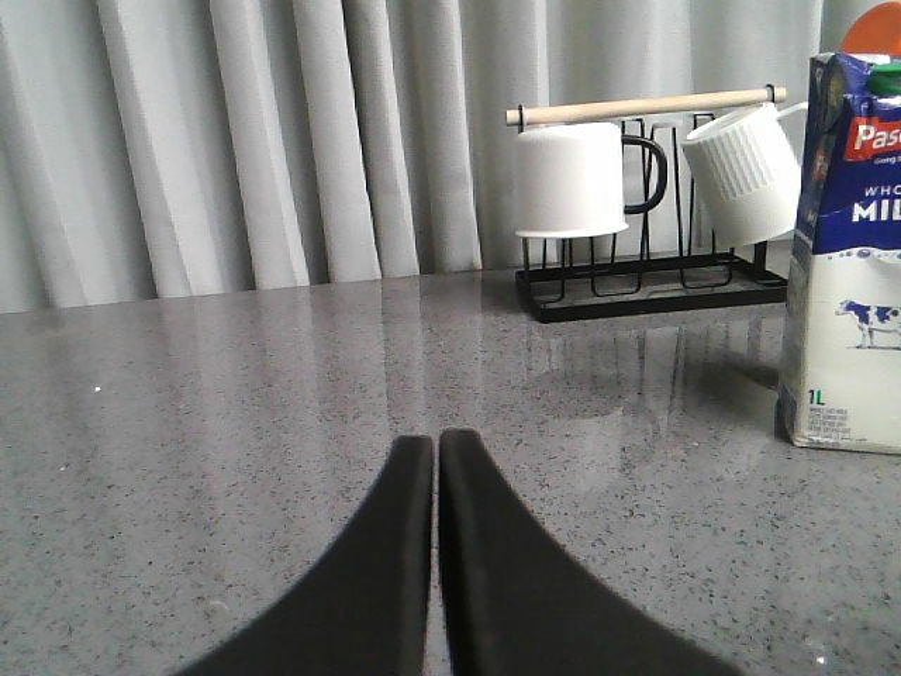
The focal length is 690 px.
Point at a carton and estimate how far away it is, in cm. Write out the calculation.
Pixel: (848, 254)
Endpoints: (838, 52), (838, 448)
Span in pixels = 448 - 52 = 396 px
True span ~ 20.4 cm
Depth = focal length * true span / span in pixels = 690 * 20.4 / 396 = 35.5 cm
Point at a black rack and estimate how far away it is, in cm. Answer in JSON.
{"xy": [651, 275], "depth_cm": 69.2}
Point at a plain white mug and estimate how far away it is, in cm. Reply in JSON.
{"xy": [570, 178], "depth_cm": 54.9}
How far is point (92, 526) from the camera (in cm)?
36.0
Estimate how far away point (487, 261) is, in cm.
81.5
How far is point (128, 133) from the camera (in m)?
0.716
